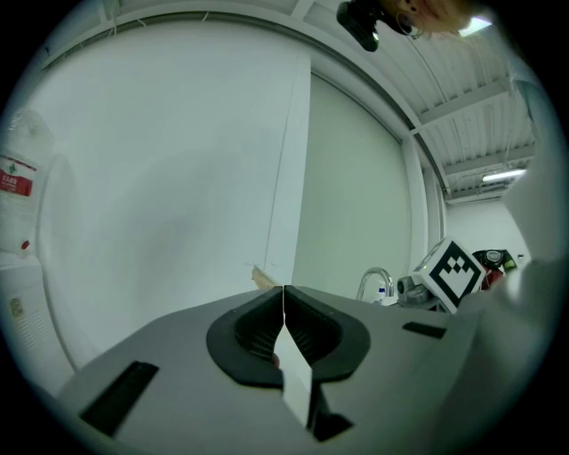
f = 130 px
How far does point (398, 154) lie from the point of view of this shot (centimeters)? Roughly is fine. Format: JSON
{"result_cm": 120}
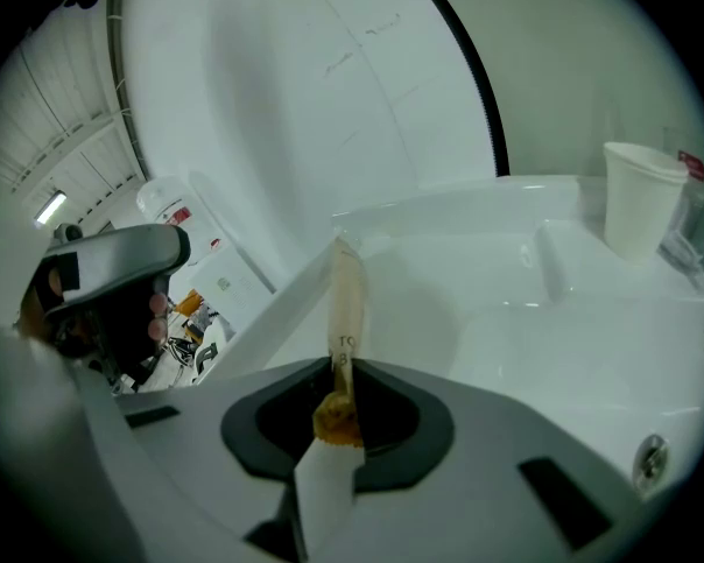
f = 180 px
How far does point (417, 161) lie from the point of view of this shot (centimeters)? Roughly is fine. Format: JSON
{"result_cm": 17}
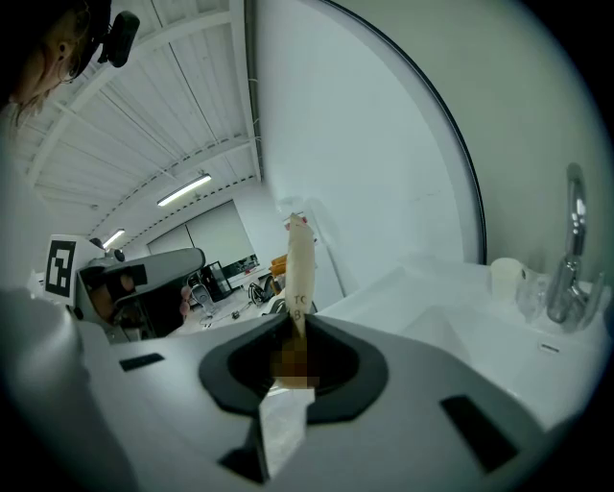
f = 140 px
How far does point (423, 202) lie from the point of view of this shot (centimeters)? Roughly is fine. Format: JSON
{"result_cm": 33}
